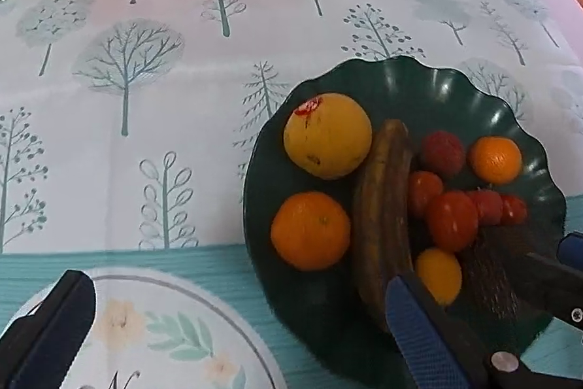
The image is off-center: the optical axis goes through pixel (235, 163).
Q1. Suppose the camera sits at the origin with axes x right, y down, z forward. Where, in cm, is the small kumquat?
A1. (11.8, 6.2, 20.7)

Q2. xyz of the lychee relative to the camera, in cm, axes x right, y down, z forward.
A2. (14.0, -1.3, 24.6)

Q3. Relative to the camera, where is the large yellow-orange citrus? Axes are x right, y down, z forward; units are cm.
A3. (5.4, -1.9, 23.1)

